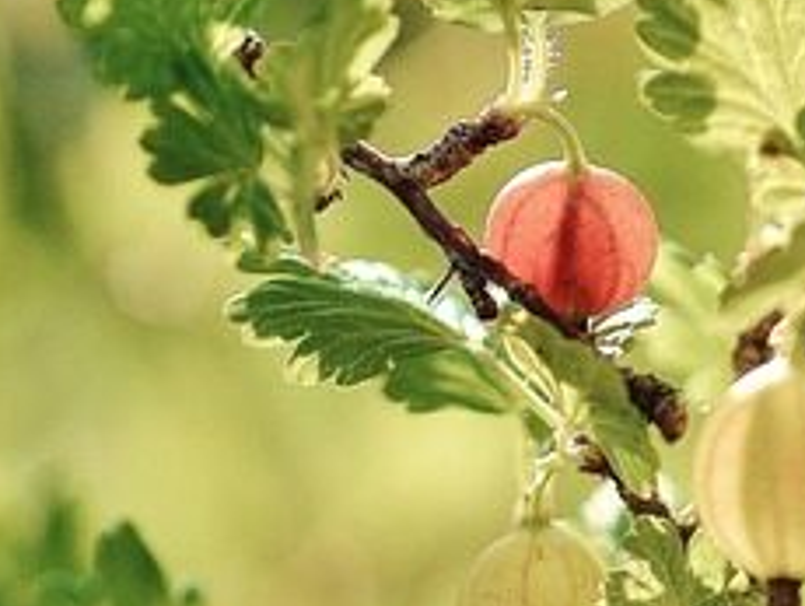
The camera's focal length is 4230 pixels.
What does the red gooseberry near (575, 236) measure across? Tell me briefly. Probably around 0.5 inches.
the depth at the red gooseberry near (575, 236)? Tell me briefly. Depth: 11.9 inches.
